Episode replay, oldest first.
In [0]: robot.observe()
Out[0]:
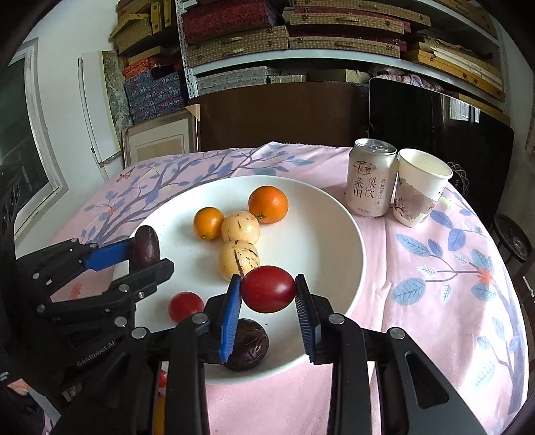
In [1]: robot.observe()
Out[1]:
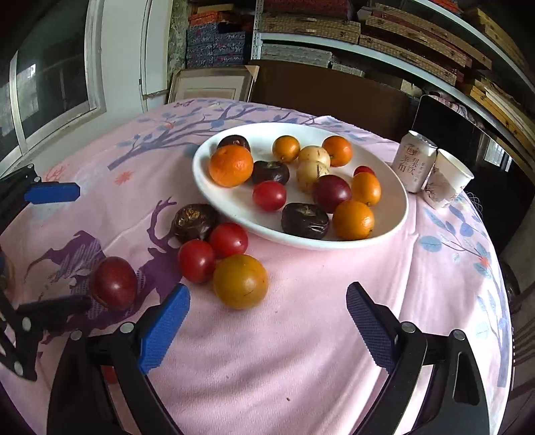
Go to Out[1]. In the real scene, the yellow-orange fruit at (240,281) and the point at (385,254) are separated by 146mm, point to point.
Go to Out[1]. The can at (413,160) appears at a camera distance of 241mm.
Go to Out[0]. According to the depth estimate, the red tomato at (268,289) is 107mm from the camera.
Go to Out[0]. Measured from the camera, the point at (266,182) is 279mm away.
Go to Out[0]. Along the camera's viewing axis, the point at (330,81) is 744mm out.
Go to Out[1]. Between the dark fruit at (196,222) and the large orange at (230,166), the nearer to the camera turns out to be the dark fruit.
